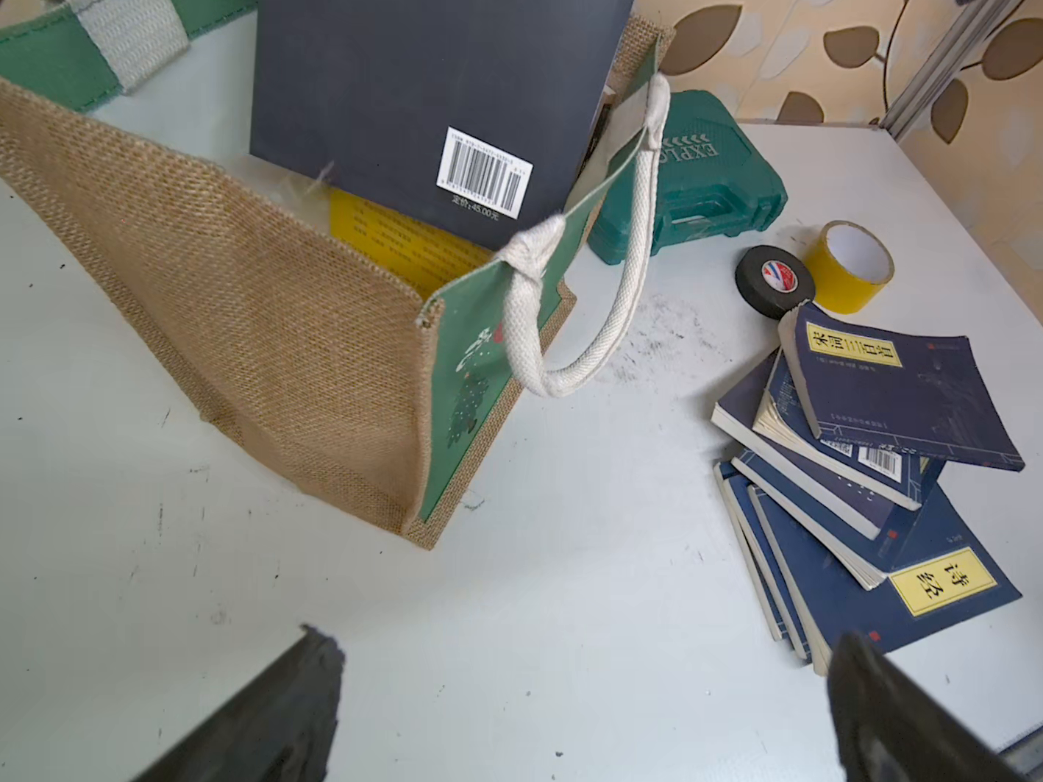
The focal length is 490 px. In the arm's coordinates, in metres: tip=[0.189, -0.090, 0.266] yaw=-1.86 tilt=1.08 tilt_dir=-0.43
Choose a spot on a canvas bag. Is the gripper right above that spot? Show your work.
Canvas bag: at (354, 380)
Going straight down, the gripper lands at: (480, 710)
Gap right in the image ≈ -0.073 m
Gap up in the image ≈ 0.096 m
Image right, in the arm's axes = (cos(yaw), sin(yaw)) = (cos(-1.86), sin(-1.86)) = (-0.285, -0.958)
Image up, in the arm's axes = (-sin(yaw), cos(yaw)) = (0.958, -0.285)
Move = gap right · image right + gap up · image up = -0.073 · (-0.285, -0.958) + 0.096 · (0.958, -0.285) = (0.113, 0.043) m
Target = tip + move = (0.189, -0.090) + (0.113, 0.043) = (0.302, -0.047) m
Length of the move = √(0.113² + 0.043²) = 0.121 m
Lined up (within 0.02 m)? 0.121 ≥ 0.02, so no
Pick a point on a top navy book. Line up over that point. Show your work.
Top navy book: at (432, 59)
Going straight down, the gripper lands at: (480, 710)
Gap right in the image ≈ -0.067 m
Gap up in the image ≈ 0.236 m
Image right, in the arm's axes = (cos(yaw), sin(yaw)) = (cos(-1.86), sin(-1.86)) = (-0.285, -0.958)
Image up, in the arm's axes = (-sin(yaw), cos(yaw)) = (0.958, -0.285)
Move = gap right · image right + gap up · image up = -0.067 · (-0.285, -0.958) + 0.236 · (0.958, -0.285) = (0.245, -0.003) m
Target = tip + move = (0.189, -0.090) + (0.245, -0.003) = (0.434, -0.093) m
Length of the move = √(0.245² + (-0.003)²) = 0.245 m
Lined up to begin with (within 0.02 m)? 0.245 ≥ 0.02, so no
